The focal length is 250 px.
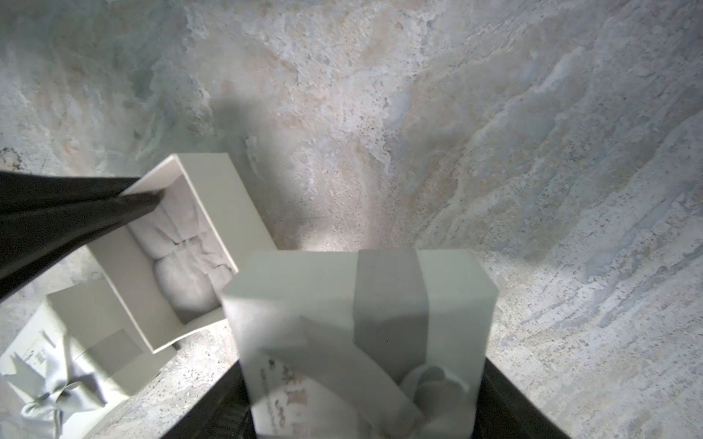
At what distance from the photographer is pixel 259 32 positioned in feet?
0.456

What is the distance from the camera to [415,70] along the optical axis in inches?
5.20

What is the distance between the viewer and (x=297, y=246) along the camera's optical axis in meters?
0.156

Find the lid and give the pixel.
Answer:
[357,323]

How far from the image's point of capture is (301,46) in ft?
0.451

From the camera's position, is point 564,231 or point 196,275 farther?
point 196,275

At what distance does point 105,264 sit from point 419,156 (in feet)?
0.650

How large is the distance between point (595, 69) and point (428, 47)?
8.2 centimetres

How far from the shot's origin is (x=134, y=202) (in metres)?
0.140

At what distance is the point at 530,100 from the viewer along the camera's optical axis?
0.128 metres

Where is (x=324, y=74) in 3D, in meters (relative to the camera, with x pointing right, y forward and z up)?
(-0.018, 0.138, 0.074)

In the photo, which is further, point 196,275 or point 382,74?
point 196,275

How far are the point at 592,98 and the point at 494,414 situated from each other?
0.145 m

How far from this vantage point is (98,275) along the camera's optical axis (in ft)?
0.583

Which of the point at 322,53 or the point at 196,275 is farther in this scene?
the point at 196,275

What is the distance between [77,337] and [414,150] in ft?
0.717

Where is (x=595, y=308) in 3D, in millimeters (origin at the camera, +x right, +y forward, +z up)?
(134, 139, -48)

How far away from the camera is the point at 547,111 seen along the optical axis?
0.127m
